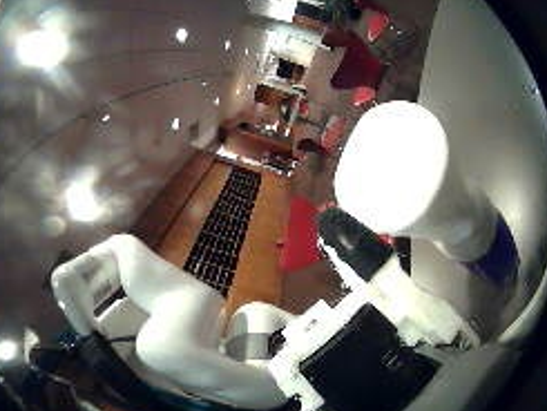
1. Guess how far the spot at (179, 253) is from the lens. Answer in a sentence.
Looking through the camera, the spot at (179, 253) is about 3.03 m away.
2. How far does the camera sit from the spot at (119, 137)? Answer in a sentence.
The depth of the spot at (119, 137) is 1.78 m.
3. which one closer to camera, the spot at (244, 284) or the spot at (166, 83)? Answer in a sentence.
Of the two, the spot at (244, 284) and the spot at (166, 83), the one nearest the camera is the spot at (166, 83).
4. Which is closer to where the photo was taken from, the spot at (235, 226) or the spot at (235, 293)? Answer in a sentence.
From the camera's viewpoint, the closer of the spot at (235, 226) and the spot at (235, 293) is the spot at (235, 293).
